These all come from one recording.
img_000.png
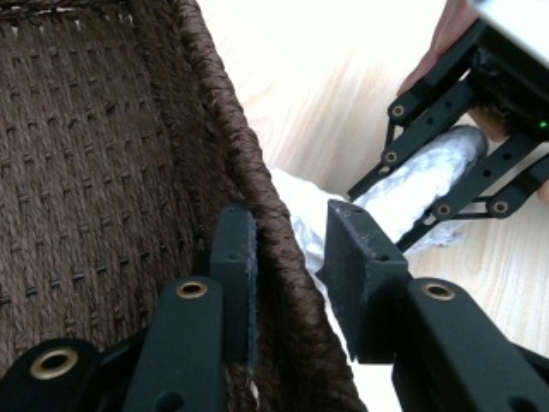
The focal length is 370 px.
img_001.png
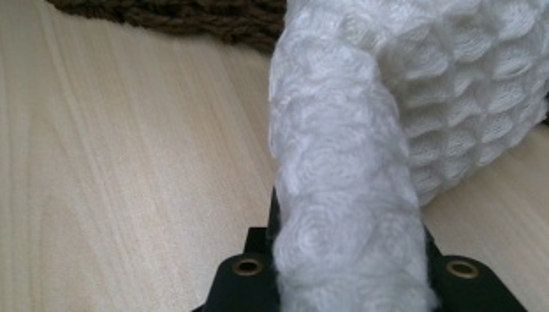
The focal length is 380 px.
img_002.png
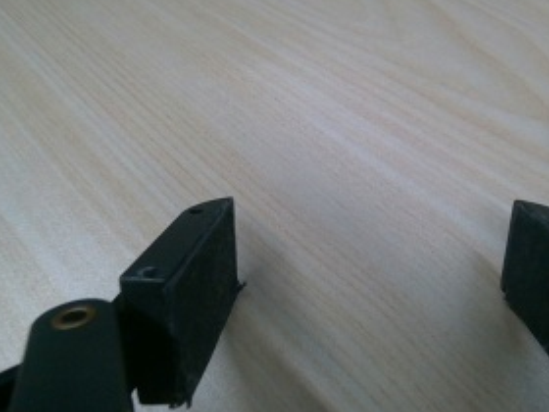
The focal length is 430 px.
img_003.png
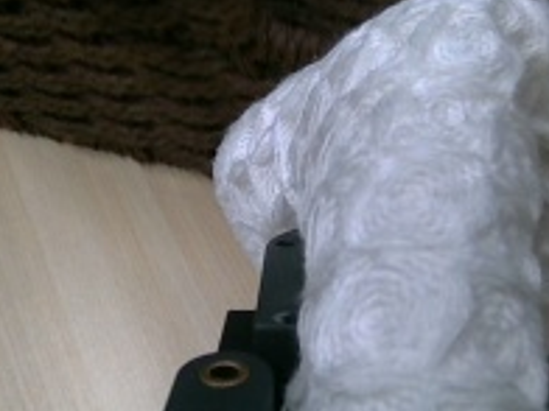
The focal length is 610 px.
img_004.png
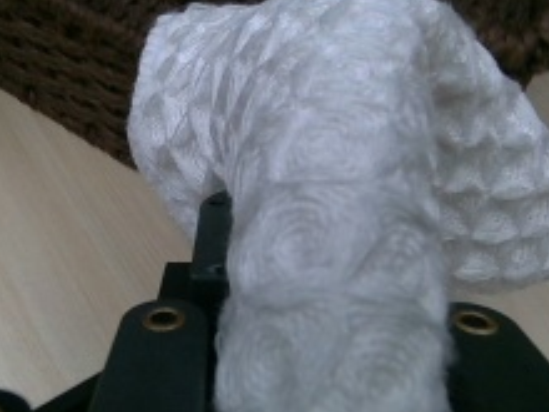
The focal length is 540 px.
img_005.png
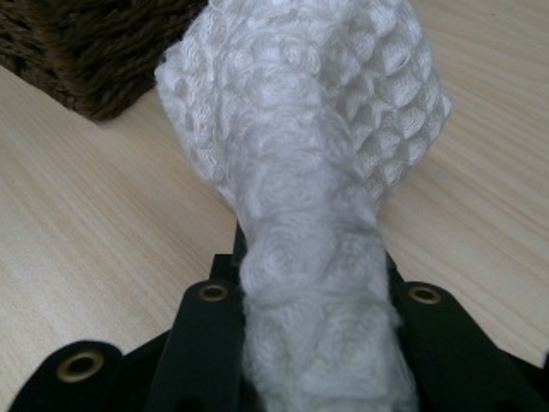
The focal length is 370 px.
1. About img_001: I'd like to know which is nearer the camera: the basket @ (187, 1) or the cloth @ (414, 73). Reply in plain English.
Of the basket @ (187, 1) and the cloth @ (414, 73), the lower depth value goes to the cloth.
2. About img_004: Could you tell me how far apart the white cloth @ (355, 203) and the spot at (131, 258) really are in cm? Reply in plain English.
The 3D distance between the white cloth @ (355, 203) and the spot at (131, 258) comes to 15.6 centimetres.
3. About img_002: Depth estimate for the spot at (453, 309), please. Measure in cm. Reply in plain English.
The estimated depth of the spot at (453, 309) from the camera is 9.7 centimetres.
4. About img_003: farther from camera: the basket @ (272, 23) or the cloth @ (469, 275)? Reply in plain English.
Of the basket @ (272, 23) and the cloth @ (469, 275), the one farther from the camera is the basket.
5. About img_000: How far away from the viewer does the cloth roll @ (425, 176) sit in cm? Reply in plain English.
Looking through the camera, the cloth roll @ (425, 176) is about 16.9 centimetres away.
